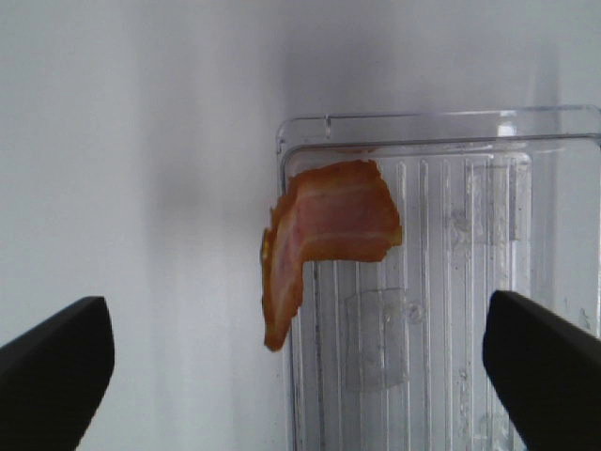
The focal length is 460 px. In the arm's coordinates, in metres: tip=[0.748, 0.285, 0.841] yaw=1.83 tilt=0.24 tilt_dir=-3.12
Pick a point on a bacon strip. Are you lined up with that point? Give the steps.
Bacon strip: pixel (330, 220)
Where the gripper would land: (292, 295)
Gap right in the picture ~ 0.024 m
Gap up in the picture ~ 0.011 m
Picture right, in the arm's axes = (cos(yaw), sin(yaw)) = (cos(1.83), sin(1.83)) = (-0.256, 0.967)
Picture up, in the arm's axes = (-sin(yaw), cos(yaw)) = (-0.967, -0.256)
Move = gap right * picture right + gap up * picture up = 0.024 * (-0.256, 0.967) + 0.011 * (-0.967, -0.256) = (-0.017, 0.020) m
New position = tip + move = (0.748, 0.285) + (-0.017, 0.020) = (0.731, 0.305) m
Length of the move = sqrt((-0.017)**2 + 0.020**2) = 0.026 m
Lined up (within 0.02 m)? 0.026 >= 0.02, so no
